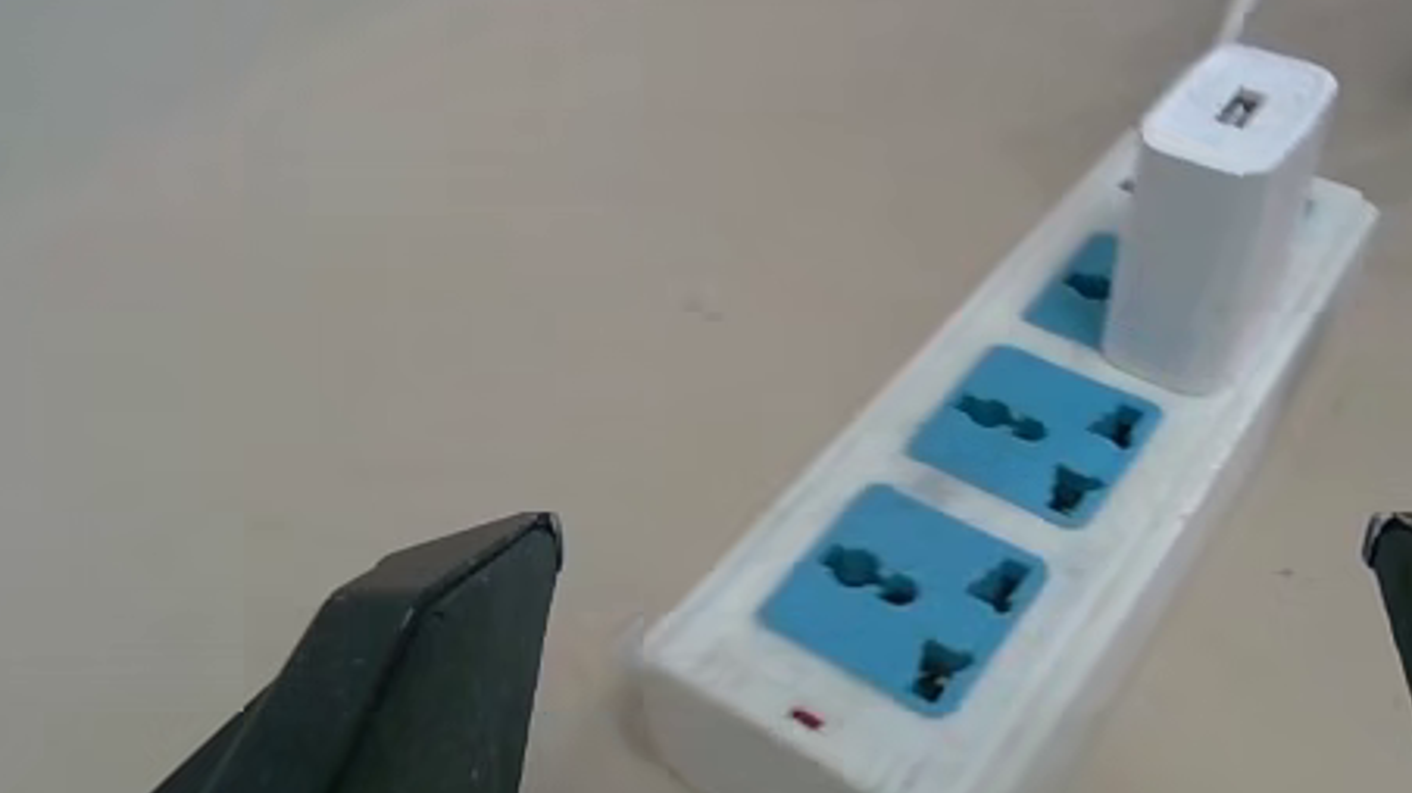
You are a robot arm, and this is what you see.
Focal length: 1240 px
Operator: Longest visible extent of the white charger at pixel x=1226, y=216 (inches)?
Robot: Estimated 2.2 inches.
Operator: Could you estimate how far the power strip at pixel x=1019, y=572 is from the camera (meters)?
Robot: The camera is 0.190 meters from the power strip at pixel x=1019, y=572.
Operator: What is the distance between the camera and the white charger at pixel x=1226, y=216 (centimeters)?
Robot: Depth: 18.9 centimeters.
